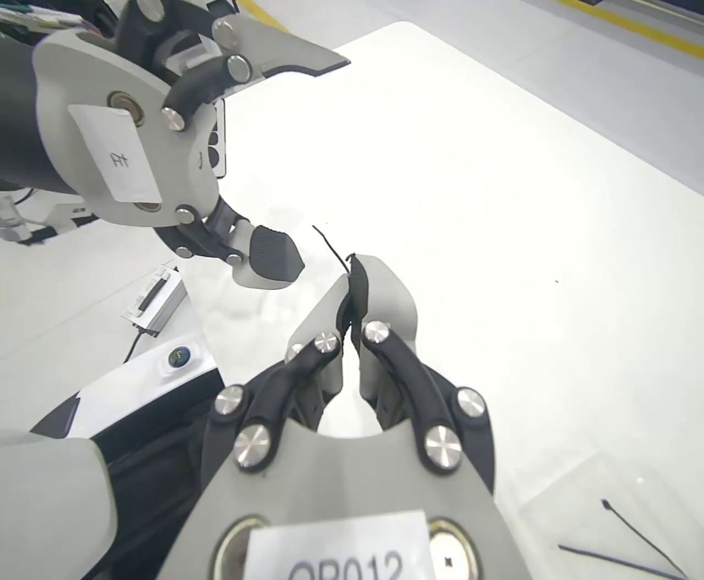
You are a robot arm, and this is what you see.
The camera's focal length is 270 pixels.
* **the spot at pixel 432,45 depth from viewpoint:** 46.3 centimeters.
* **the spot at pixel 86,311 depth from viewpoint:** 111.4 centimeters.
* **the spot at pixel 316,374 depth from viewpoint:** 8.5 centimeters.
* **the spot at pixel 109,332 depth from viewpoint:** 106.2 centimeters.
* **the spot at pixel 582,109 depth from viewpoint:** 124.8 centimeters.
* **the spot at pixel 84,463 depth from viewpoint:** 30.5 centimeters.
